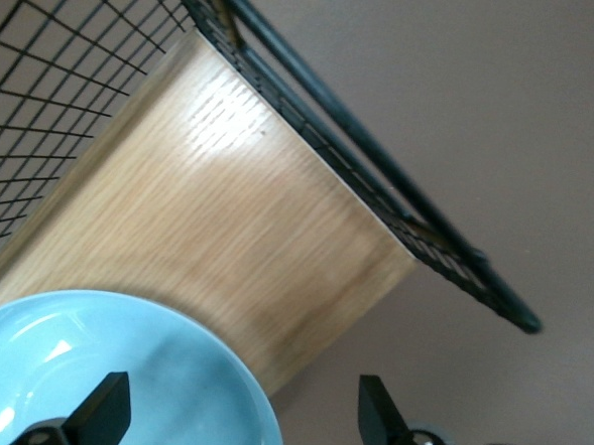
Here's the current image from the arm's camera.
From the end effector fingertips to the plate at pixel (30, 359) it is 11.7 centimetres.
